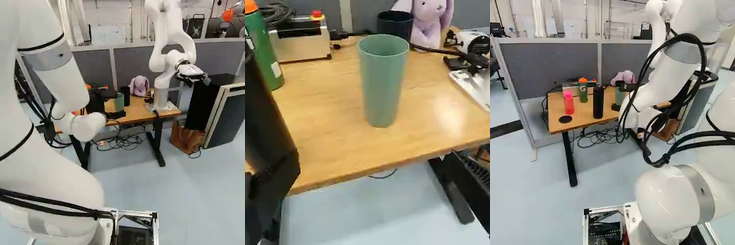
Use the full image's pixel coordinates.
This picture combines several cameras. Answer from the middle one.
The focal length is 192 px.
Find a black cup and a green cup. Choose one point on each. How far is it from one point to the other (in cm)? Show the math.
Black cup: pixel (395, 25), depth ≈ 41.0 cm
Green cup: pixel (381, 83), depth ≈ 32.2 cm
Gap across the image ≈ 14.2 cm
Depth gap = 41.0 - 32.2 = 8.8 cm
Distance = √(gap across the image² + depth gap²) = √(14.2² + 8.8²) = 16.7 cm
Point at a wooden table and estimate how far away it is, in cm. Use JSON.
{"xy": [323, 143], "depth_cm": 37.2}
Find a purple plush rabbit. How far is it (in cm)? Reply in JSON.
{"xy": [432, 6], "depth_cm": 57.6}
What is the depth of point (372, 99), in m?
0.355
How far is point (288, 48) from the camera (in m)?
0.568
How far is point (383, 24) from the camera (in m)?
0.414
